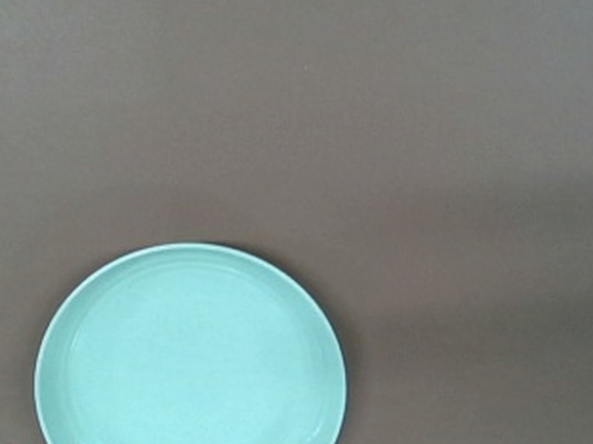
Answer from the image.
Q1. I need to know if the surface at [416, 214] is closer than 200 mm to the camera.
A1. No.

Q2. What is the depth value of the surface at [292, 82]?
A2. Around 456 mm.

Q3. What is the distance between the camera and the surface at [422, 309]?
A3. Around 488 mm.

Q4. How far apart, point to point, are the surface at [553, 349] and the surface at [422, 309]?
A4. Around 94 mm.

